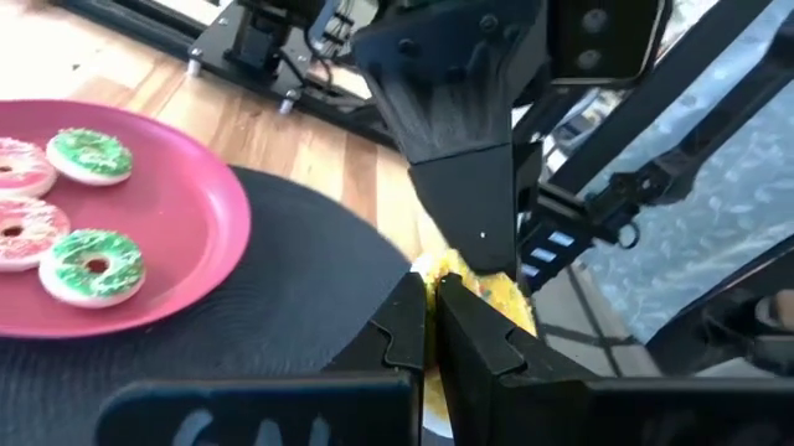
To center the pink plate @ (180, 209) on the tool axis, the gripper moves 18.6 cm left and 4.0 cm down.
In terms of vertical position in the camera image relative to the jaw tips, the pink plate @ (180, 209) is further up.
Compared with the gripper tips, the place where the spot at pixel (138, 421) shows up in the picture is lower.
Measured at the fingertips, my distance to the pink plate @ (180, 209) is 28.1 cm.
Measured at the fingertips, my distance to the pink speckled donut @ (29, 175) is 29.9 cm.
